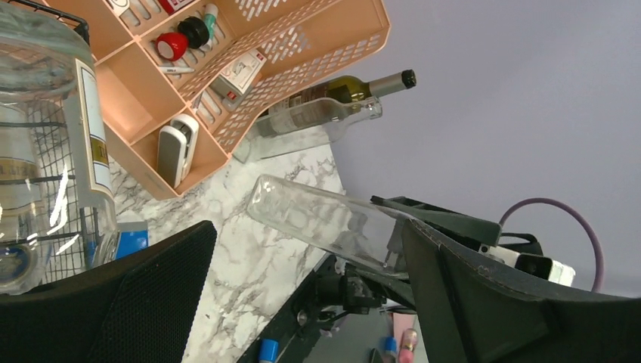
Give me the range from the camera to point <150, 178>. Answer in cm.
Approximately 38.6 cm.
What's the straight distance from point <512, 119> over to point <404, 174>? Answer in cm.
27.7 cm or so.
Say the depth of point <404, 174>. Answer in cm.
85.8 cm, roughly.
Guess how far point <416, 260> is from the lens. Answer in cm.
Point <416, 260> sits about 13.0 cm away.
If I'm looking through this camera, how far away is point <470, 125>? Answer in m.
Somewhere near 0.749 m.
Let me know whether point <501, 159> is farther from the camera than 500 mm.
Yes
